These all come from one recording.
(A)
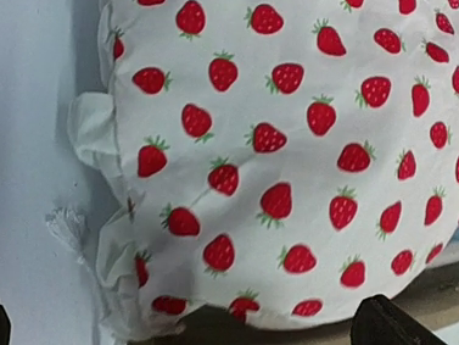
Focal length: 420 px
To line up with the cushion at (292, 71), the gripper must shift right.
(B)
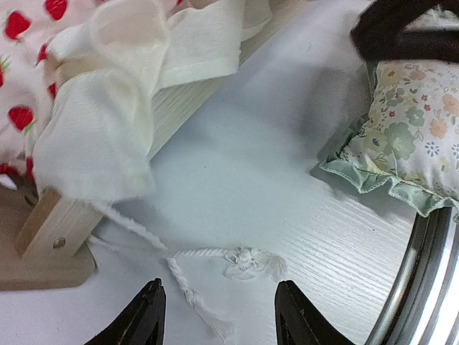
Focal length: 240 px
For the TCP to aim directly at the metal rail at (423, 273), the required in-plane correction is 15.4 cm to the right and 4.1 cm down.
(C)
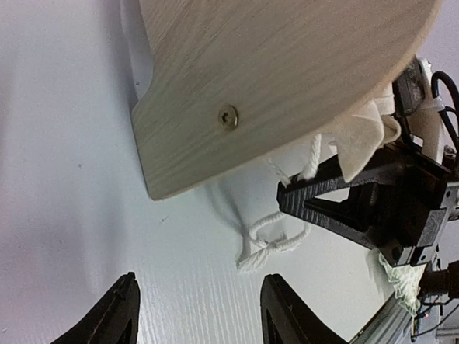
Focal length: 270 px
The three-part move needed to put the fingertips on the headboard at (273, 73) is 2.7 cm to the right, 7.4 cm up and 3.8 cm forward.
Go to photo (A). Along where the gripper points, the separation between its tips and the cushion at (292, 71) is 13.3 cm.
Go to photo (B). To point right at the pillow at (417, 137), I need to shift 12.7 cm to the right and 5.3 cm up.
